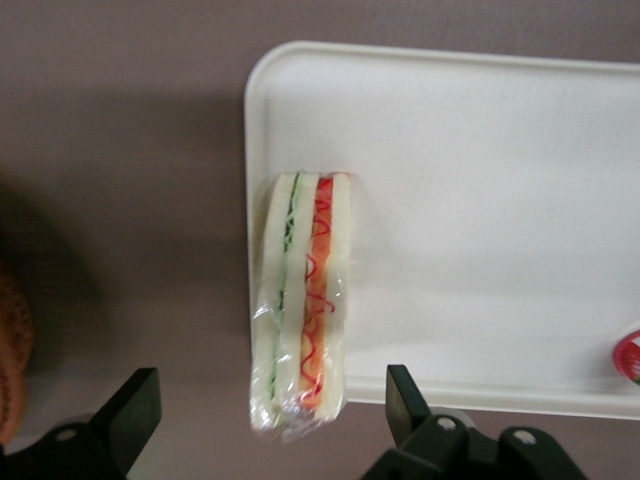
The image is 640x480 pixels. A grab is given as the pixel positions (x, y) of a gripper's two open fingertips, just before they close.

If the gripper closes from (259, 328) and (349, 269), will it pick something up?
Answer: No

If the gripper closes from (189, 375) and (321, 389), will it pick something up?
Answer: No

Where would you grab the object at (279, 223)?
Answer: [[239, 302], [365, 309]]

